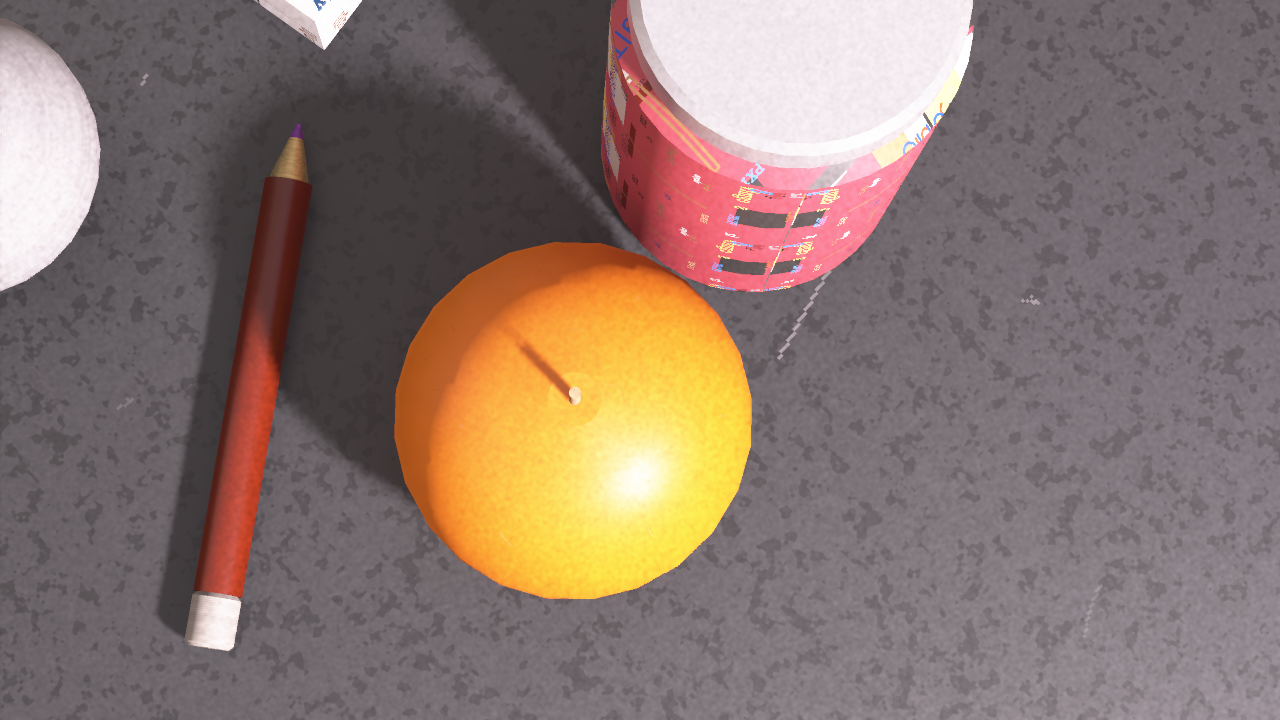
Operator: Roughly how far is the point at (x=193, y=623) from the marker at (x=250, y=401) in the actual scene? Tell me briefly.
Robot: Around 2.1 inches.
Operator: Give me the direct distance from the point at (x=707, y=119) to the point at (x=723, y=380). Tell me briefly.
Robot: 3.7 inches
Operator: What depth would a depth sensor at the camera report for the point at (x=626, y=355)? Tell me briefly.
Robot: Looks like 23.3 inches.
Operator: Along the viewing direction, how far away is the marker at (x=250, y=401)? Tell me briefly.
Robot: 25.6 inches, roughly.
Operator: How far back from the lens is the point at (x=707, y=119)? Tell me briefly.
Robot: 20.7 inches from the camera.
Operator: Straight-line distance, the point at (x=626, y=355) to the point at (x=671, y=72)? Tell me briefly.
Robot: About 3.3 inches, straight-line.
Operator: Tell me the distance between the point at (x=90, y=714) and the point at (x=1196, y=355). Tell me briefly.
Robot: Roughly 10.9 inches in a straight line.
